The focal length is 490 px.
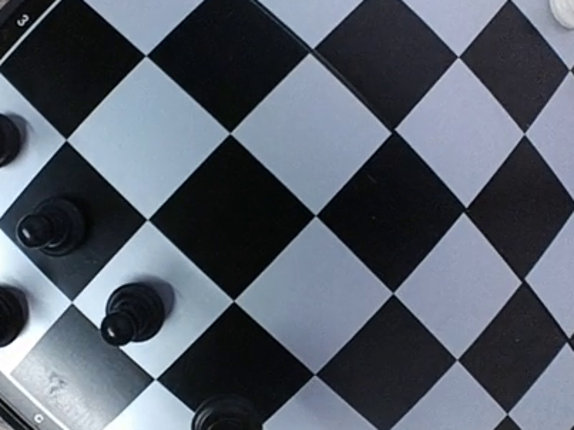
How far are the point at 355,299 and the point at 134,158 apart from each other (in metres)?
0.071

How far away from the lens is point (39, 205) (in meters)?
0.115

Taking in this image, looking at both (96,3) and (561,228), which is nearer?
(96,3)

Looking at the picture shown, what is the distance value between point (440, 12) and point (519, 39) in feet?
0.094

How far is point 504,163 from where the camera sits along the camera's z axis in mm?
139

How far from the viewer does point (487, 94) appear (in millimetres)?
137

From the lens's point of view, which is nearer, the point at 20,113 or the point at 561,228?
the point at 20,113

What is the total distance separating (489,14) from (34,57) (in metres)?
0.137

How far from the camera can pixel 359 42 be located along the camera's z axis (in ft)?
0.431

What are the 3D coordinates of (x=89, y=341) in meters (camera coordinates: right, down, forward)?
(-0.054, 0.035, 0.124)

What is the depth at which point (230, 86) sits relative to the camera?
127 mm

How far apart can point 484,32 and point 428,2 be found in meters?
0.020

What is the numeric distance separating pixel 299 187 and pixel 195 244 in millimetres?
31

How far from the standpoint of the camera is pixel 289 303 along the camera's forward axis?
13.1cm

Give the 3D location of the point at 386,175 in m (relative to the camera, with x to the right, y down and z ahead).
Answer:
(0.028, -0.011, 0.134)

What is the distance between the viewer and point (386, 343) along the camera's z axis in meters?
0.136

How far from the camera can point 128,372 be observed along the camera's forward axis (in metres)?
0.126

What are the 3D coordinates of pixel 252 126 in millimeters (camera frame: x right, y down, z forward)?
(-9, -24, 128)

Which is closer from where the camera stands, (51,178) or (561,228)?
(51,178)

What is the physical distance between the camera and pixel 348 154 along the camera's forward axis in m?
0.132
